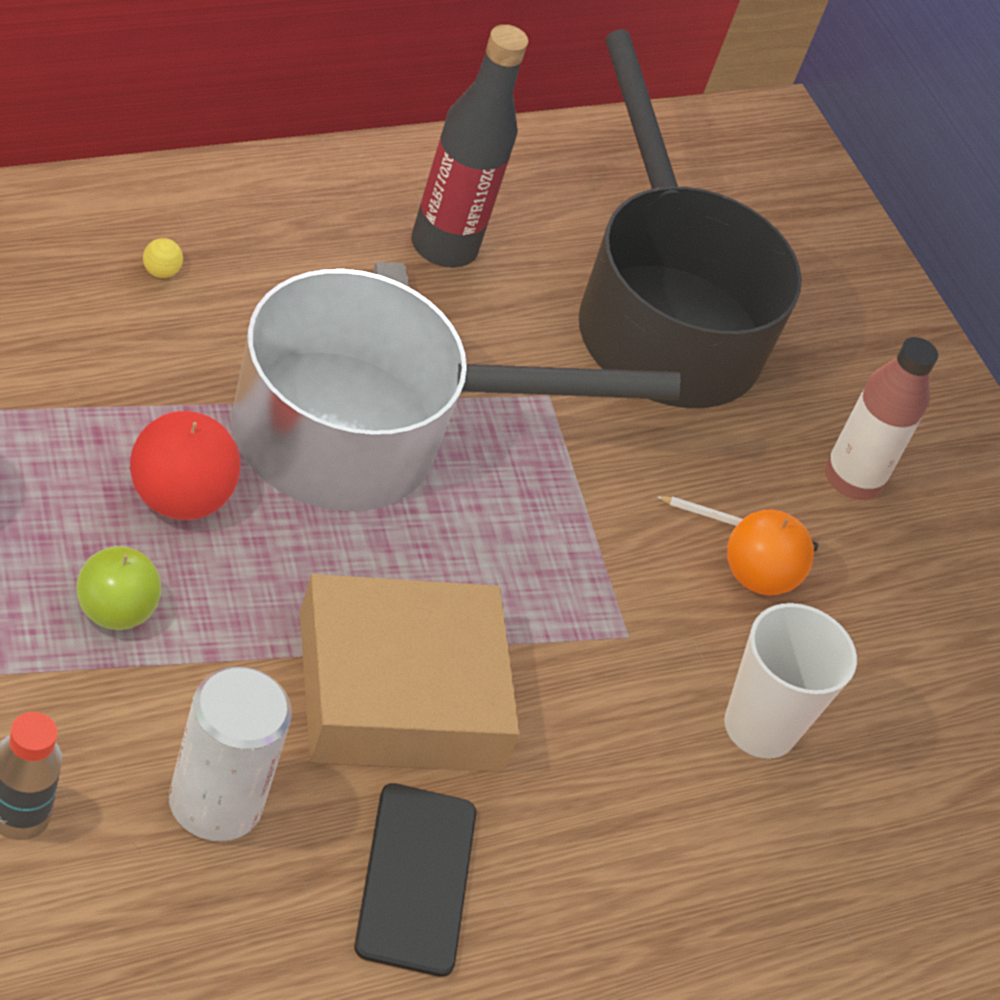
Tell me how far into the scene the box @ x=407, y=674 sits, measured from the camera.
~1.86 m

Please report the distance between the lens and the bottle @ x=882, y=422.
~2.08 m

What's the depth to the pot @ x=373, y=382?
~2.10 m

For the point at x=243, y=788 and the ball @ x=163, y=258, whose distance to the camera is larger?
the ball @ x=163, y=258

Need the farther of the point at x=347, y=646 and the point at x=638, y=47 from the camera.
the point at x=638, y=47

distance from camera to the point at x=960, y=158?
~2.28 m

Could you estimate how far the point at x=247, y=617 is from the camera?
~1.92 m

Compared with the point at x=774, y=110, is the point at x=22, y=690 farther from the camera? Reply YES or NO.
NO

